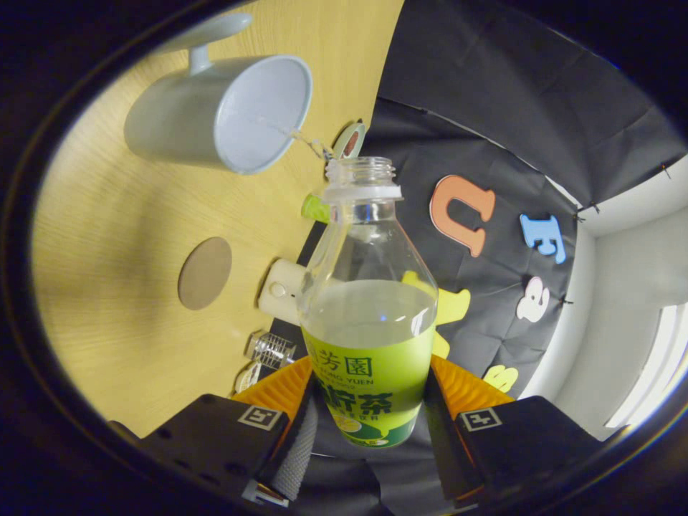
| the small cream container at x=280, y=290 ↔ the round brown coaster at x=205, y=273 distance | 19.4 cm. |
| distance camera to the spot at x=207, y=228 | 25.4 cm. |
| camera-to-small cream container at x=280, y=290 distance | 44.6 cm. |
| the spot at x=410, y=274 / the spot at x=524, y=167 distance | 121.4 cm. |
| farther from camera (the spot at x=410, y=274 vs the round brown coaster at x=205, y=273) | The round brown coaster at x=205, y=273. |
